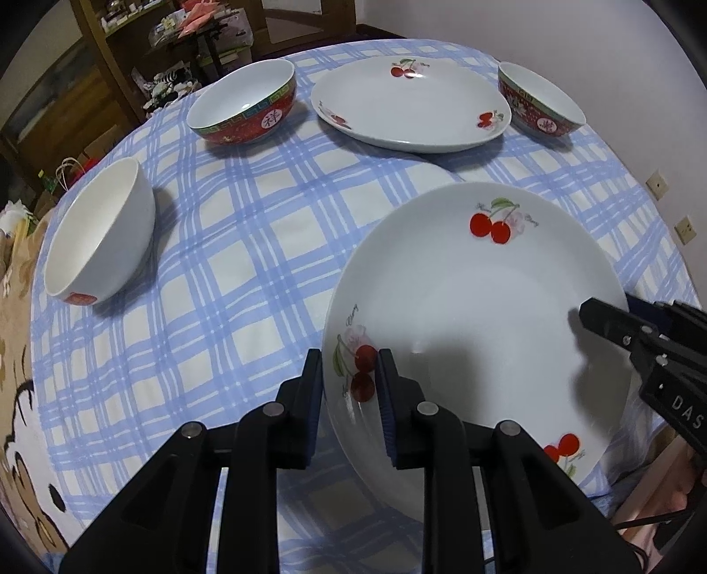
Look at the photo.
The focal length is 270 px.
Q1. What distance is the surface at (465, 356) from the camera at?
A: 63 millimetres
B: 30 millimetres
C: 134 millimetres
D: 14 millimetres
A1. C

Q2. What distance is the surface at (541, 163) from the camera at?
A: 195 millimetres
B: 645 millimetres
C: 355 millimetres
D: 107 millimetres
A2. A

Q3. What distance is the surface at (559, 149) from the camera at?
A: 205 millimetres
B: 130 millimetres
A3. A

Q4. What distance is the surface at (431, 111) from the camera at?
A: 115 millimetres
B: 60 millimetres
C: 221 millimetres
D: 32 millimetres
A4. C

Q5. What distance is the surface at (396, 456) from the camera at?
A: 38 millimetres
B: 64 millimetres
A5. B

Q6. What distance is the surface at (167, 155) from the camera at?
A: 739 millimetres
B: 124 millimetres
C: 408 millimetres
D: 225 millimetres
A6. D

